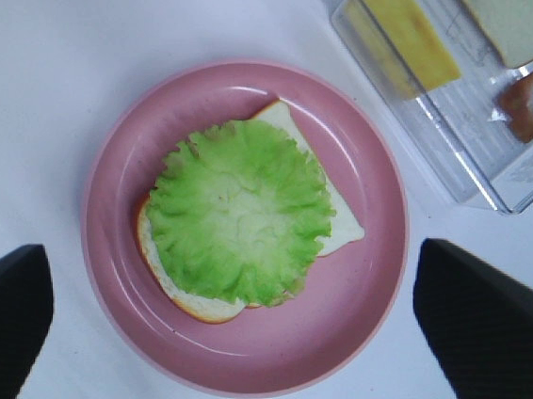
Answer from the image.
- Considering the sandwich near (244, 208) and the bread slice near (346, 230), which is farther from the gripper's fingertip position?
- The bread slice
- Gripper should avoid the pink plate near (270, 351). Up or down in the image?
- Up
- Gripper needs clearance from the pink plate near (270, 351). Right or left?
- Left
